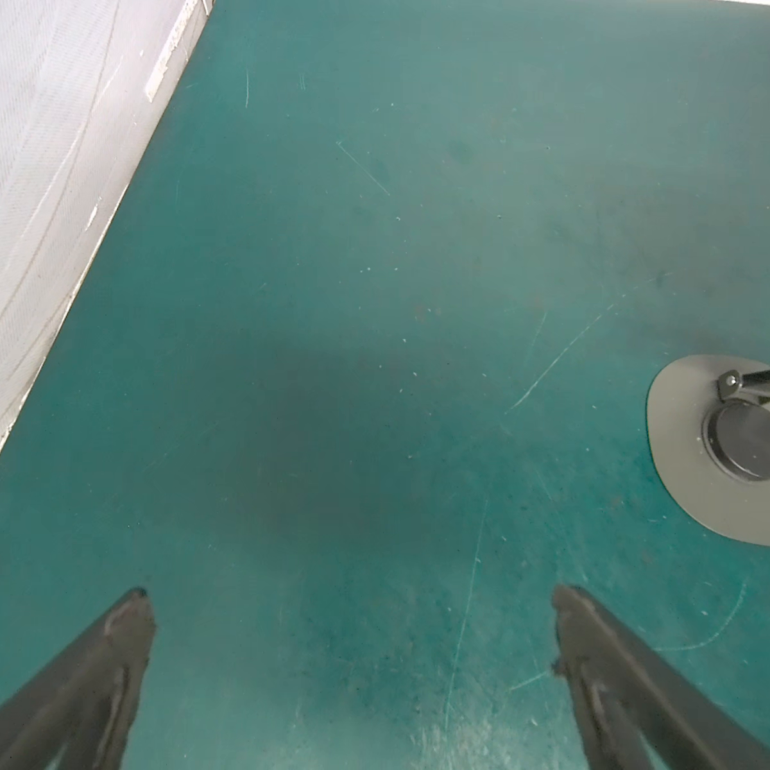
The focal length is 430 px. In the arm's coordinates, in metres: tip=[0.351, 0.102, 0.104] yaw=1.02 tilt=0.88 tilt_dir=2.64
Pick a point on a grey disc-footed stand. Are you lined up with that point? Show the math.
Grey disc-footed stand: pixel (746, 426)
Spot straight below the gripper: (362, 602)
Error right in the picture ≈ 0.179 m
Error up in the picture ≈ 0.069 m
Picture right, in the arm's axes = (cos(yaw), sin(yaw)) = (cos(1.02), sin(1.02)) = (0.523, 0.852)
Picture up, in the arm's axes = (-sin(yaw), cos(yaw)) = (-0.852, 0.523)
Move = error right × picture right + error up × picture up = 0.179 × (0.523, 0.852) + 0.069 × (-0.852, 0.523) = (0.035, 0.189) m
Goal = tip + move = (0.351, 0.102) + (0.035, 0.189) = (0.386, 0.291) m
Distance to move = √(0.035² + 0.189²) = 0.192 m
Lined up (within 0.02 m)? 0.192 ≥ 0.02, so no
